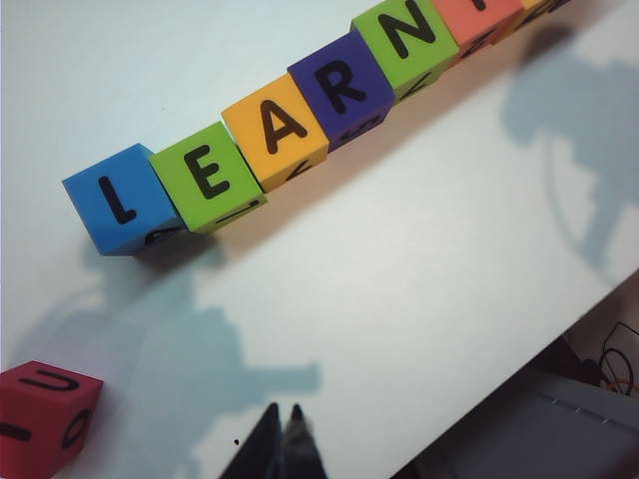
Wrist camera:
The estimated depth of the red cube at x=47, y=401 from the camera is 0.263 m.
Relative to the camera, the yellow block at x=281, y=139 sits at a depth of 0.275 m.
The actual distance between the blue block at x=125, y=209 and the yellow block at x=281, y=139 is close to 0.100 m.
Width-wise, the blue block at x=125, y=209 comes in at 0.049 m.
